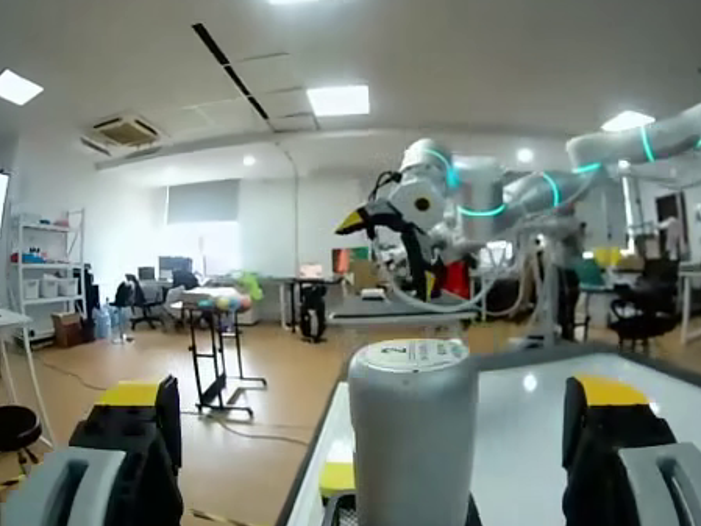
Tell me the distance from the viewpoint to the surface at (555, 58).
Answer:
approx. 201.4 cm
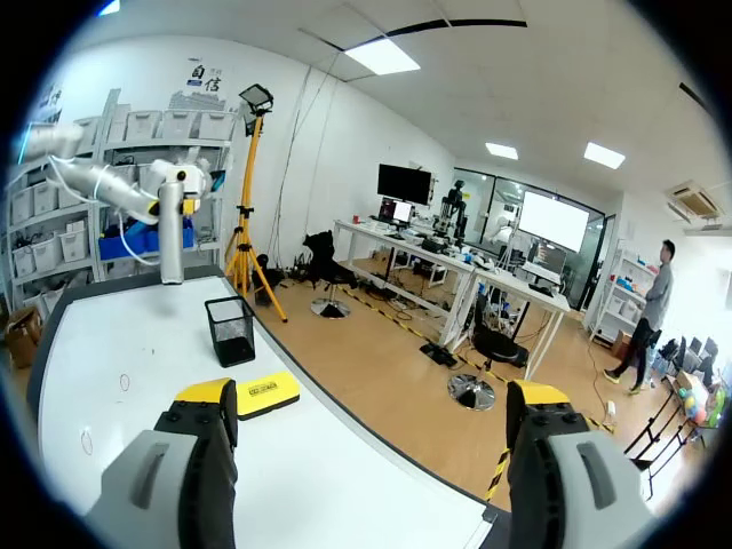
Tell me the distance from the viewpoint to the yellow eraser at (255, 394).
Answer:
approx. 29.1 cm
